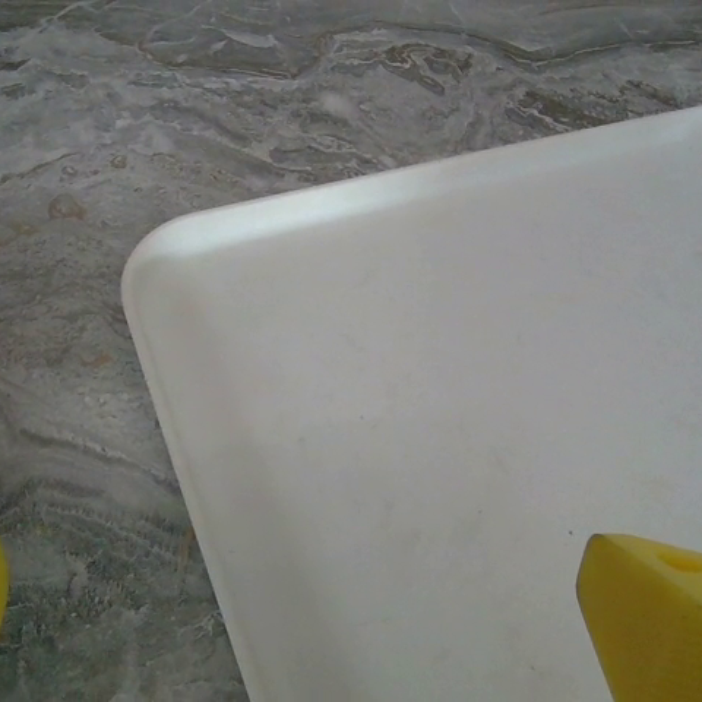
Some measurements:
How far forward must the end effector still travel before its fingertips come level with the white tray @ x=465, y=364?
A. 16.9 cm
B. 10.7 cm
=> B. 10.7 cm
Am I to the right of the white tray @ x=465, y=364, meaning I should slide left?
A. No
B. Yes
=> A. No
